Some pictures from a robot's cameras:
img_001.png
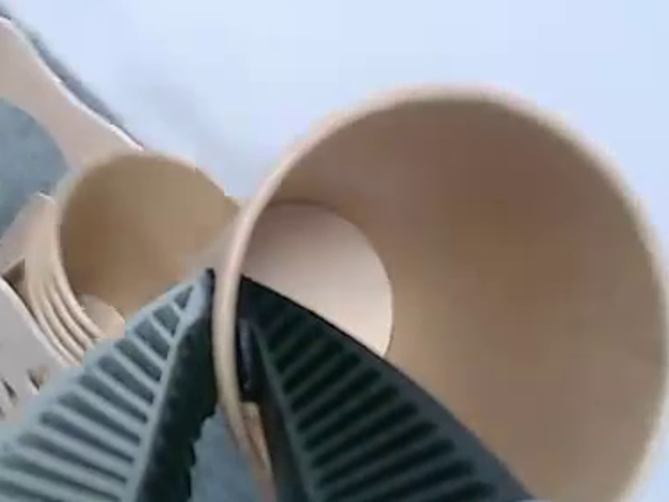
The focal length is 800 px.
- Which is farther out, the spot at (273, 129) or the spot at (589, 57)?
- The spot at (273, 129) is the more distant one.
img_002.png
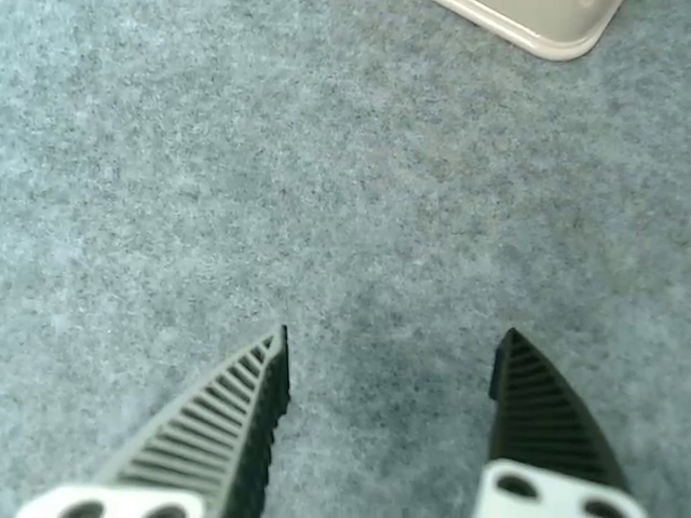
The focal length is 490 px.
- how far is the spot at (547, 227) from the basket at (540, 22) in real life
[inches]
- roughly 3.4 in
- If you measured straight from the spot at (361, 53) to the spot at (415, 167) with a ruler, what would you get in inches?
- roughly 2.2 in
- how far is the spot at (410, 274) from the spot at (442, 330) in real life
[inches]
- My estimate is 0.9 in.
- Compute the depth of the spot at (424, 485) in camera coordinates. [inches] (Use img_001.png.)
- It's 3.6 in away.
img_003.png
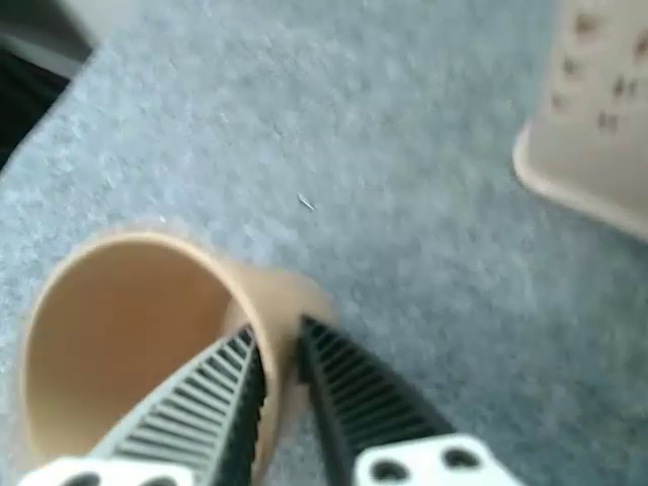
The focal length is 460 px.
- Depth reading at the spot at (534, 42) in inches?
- I'd say 8.9 in.
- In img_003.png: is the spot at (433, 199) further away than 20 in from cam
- Nope.
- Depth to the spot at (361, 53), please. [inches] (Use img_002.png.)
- The camera is 8.2 in from the spot at (361, 53).
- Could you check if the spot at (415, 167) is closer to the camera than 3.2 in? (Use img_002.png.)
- Nope.
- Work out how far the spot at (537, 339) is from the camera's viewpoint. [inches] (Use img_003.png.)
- That's 7.1 in.
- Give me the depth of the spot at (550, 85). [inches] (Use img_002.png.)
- Close to 8.0 in.
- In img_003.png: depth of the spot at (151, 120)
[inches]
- Looks like 10.5 in.
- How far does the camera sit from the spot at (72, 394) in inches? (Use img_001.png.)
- That's 4.0 in.
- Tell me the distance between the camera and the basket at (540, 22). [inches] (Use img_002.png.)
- The basket at (540, 22) sits about 7.8 in away.
